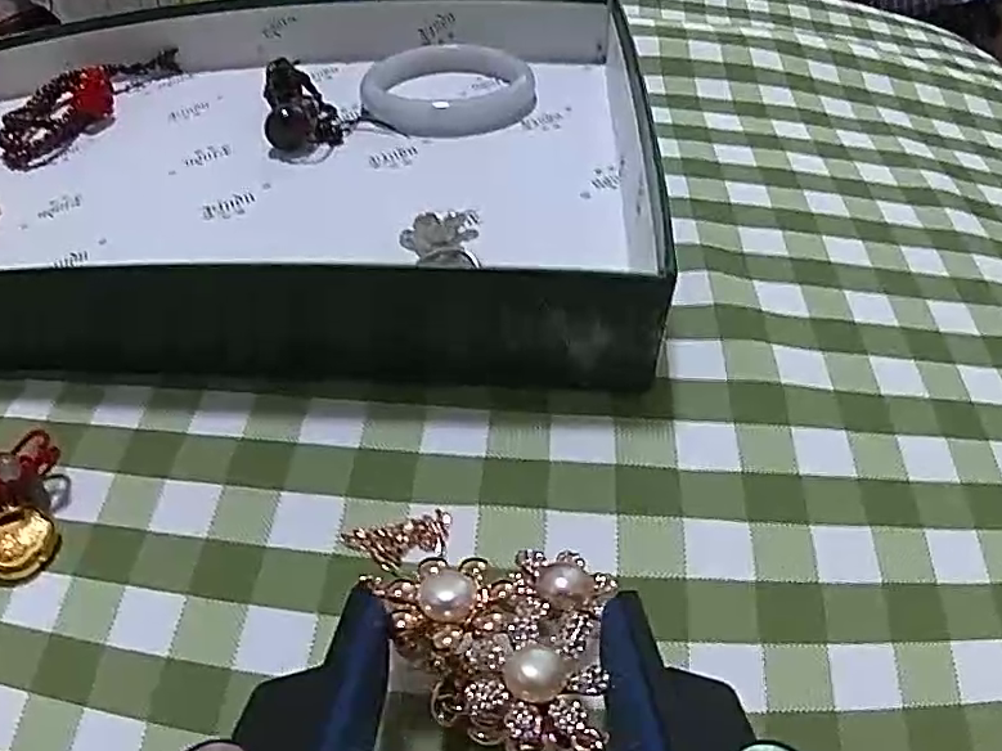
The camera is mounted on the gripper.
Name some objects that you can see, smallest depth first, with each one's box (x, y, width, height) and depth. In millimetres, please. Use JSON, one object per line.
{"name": "black pendant", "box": [264, 57, 83, 100], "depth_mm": 264}
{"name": "white jade bangle", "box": [360, 45, 176, 93], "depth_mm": 272}

